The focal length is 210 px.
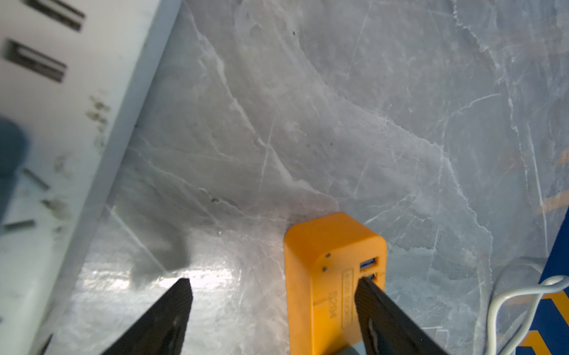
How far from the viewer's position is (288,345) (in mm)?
147

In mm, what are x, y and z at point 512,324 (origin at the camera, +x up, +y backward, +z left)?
(-193, -314, -319)

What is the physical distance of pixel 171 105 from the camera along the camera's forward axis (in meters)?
0.088

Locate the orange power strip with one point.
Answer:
(309, 278)

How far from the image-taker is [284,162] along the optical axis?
116 millimetres

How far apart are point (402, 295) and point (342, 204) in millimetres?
114

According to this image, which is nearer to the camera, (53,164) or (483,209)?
(53,164)

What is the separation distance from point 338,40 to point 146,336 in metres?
0.145

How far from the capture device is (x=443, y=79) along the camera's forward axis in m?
0.154

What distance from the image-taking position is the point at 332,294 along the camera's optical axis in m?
0.108

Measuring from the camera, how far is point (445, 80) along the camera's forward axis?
0.510ft

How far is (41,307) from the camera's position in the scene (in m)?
0.065

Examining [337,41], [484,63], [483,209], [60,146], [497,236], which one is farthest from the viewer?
[497,236]

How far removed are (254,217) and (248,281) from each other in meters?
0.037

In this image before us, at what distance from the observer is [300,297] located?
0.113 meters

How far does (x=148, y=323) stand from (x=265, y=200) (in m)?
0.068

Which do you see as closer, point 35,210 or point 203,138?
point 35,210

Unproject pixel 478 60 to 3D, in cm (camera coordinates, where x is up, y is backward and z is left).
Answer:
(8.5, -16.6, -15.0)
